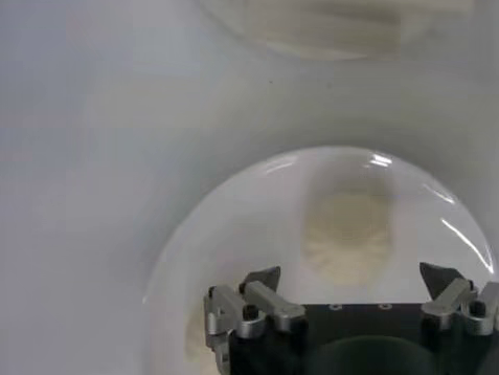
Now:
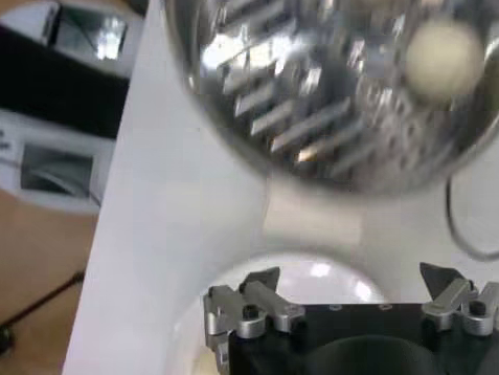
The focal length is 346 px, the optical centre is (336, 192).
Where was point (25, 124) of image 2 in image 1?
out of view
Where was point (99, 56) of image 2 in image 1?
out of view
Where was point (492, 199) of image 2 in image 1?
out of view
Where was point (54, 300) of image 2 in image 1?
hidden
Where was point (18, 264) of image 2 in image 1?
out of view
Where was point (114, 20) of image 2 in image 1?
out of view
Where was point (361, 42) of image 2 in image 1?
out of view
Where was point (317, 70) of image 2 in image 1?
out of view
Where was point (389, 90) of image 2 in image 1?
out of view
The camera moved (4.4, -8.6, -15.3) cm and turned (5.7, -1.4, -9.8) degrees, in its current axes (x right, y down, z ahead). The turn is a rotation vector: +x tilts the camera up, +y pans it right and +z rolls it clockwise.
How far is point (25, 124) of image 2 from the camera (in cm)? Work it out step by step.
Match in image 1: out of view, so can't triangulate
Depth ≈ 83.3 cm
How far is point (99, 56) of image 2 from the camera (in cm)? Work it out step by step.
Match in image 1: out of view, so can't triangulate
Depth ≈ 95.6 cm
